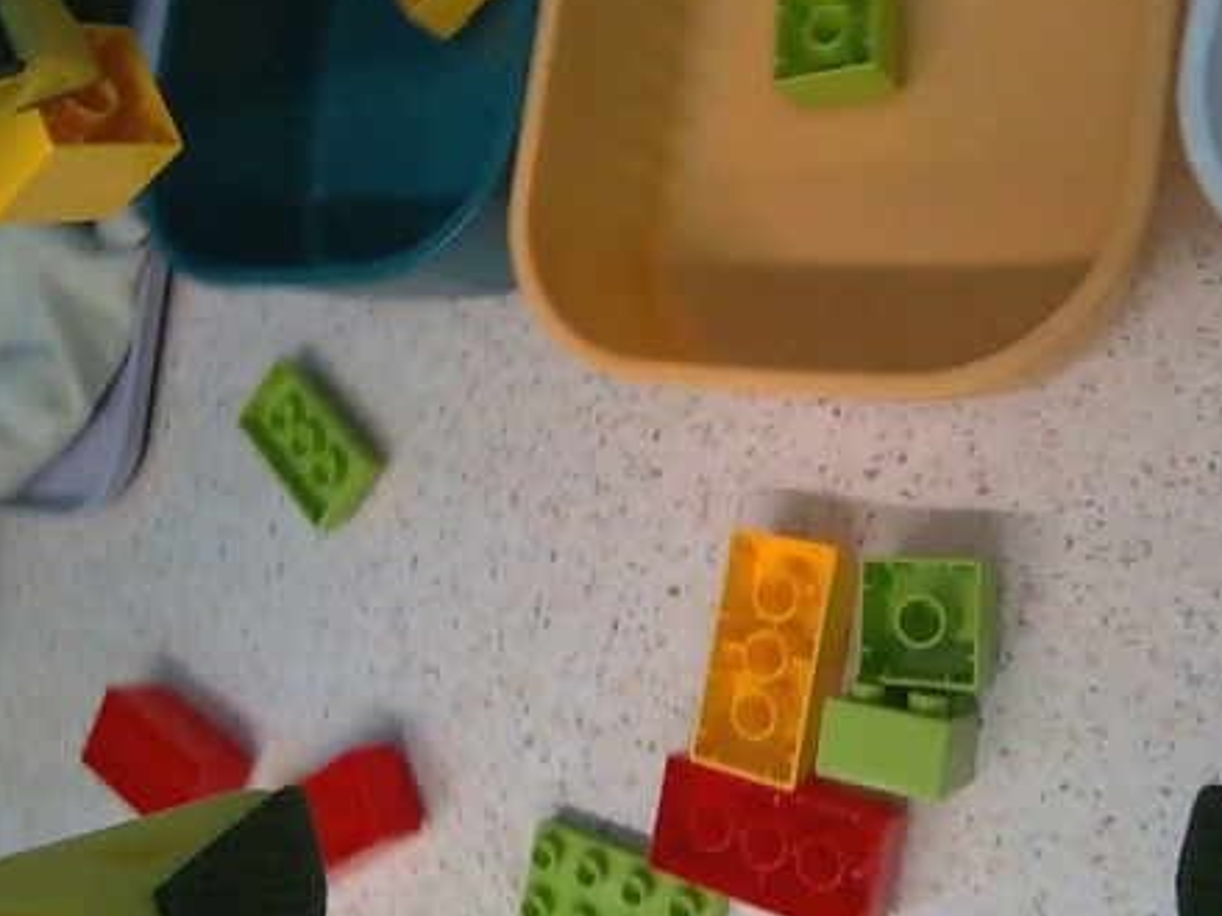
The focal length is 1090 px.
From the viewpoint of this photo, the red brick @ [783, 850] is 28.0 cm away.
A gripper closing on the red brick @ [783, 850] needs an opening of about 3.1 cm.
Measured along its longest side, the red brick @ [783, 850] is about 6.7 cm.
